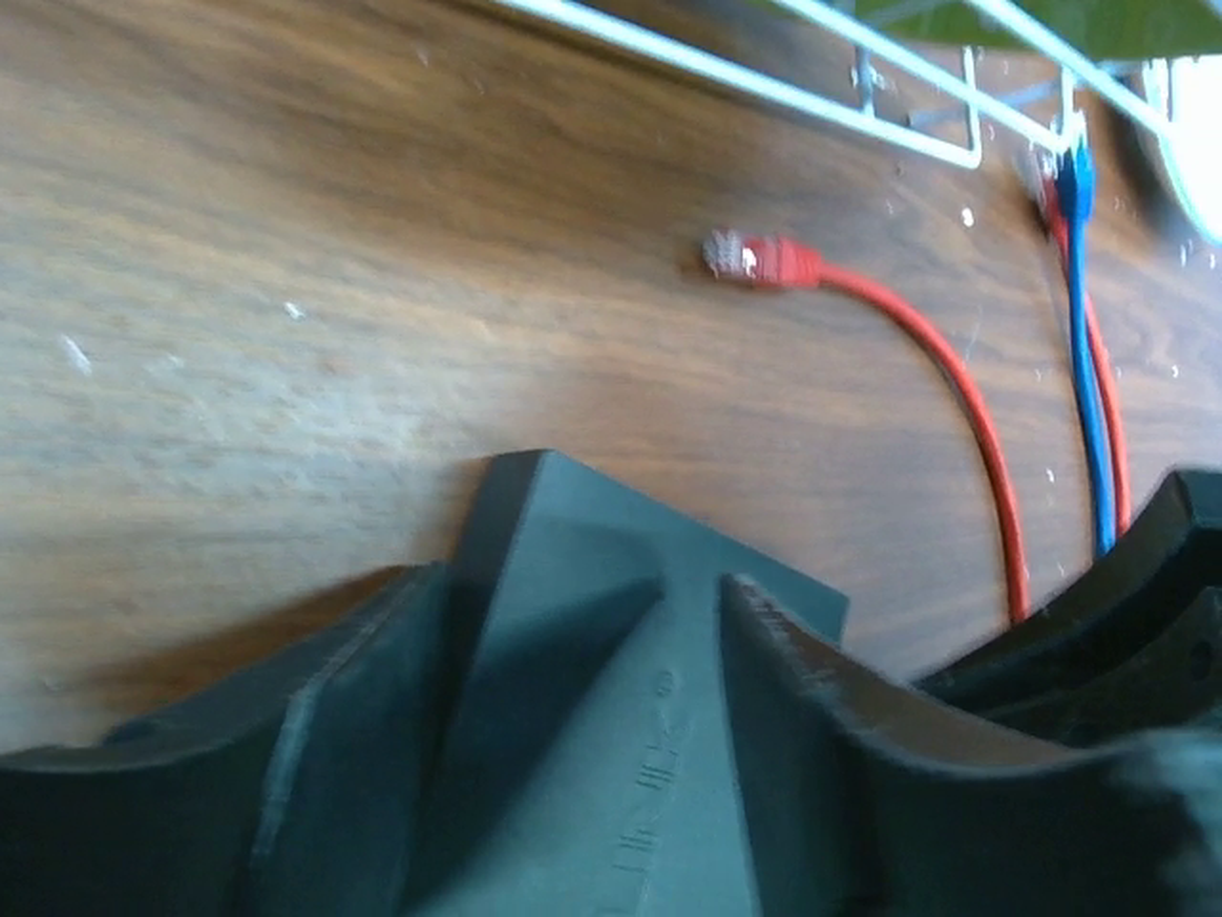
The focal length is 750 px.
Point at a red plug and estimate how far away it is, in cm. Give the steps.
Position in the image: (778, 262)
Endpoints: (759, 286), (765, 237)
Span in pixels = √((765 − 759)² + (286 − 237)²) = 49 px
True span ≈ 1.5 cm
Depth = focal length × true span / span in pixels = 750 × 1.5 / 49 = 23.0 cm
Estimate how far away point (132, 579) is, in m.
0.124
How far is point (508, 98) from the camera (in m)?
0.171
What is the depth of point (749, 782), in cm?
11.4
